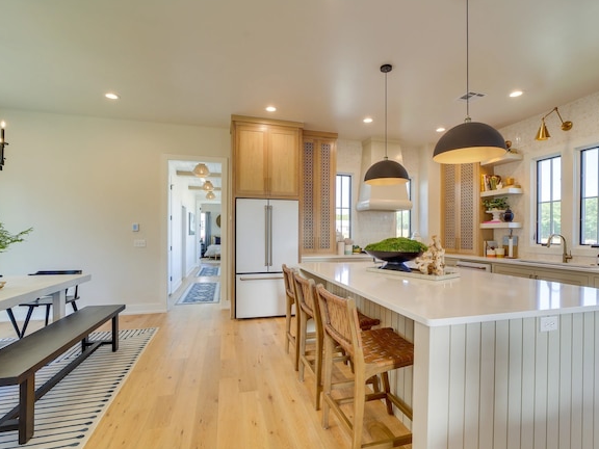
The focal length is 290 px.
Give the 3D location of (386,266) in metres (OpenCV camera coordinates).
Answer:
(0.77, 0.37, 2.57)

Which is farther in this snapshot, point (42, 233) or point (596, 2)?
point (42, 233)

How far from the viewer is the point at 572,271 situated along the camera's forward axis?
3044mm

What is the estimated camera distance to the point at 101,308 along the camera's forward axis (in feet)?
10.1

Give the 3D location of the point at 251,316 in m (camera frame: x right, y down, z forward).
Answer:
(-0.68, 1.32, 4.16)

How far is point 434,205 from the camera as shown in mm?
5444

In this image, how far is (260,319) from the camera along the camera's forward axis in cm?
419

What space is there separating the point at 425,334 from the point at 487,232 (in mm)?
4397

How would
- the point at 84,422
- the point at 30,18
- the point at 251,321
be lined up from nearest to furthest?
the point at 84,422, the point at 30,18, the point at 251,321

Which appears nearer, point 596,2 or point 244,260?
point 596,2

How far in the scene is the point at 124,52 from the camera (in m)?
2.75

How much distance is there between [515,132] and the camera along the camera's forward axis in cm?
439

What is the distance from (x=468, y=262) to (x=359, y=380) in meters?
3.78

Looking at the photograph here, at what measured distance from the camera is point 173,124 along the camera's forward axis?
180 inches

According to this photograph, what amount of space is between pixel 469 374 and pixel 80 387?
2.79 m

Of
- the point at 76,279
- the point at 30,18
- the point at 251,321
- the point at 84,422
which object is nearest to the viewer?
the point at 84,422

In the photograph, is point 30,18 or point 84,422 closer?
point 84,422

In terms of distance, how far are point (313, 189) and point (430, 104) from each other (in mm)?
2059

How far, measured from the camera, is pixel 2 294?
219 centimetres

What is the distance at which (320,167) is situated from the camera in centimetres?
489

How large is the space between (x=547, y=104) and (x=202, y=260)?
36.7 feet

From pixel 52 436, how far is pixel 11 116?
4.32 metres

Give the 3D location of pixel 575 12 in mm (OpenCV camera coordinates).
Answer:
(2049, -1567, 2154)
